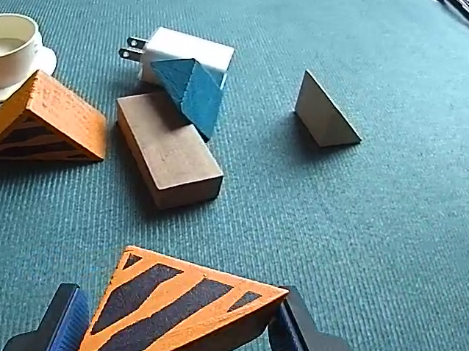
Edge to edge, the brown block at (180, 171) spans 30 mm.
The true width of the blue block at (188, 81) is 36 mm.
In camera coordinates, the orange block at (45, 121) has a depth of 178 mm.
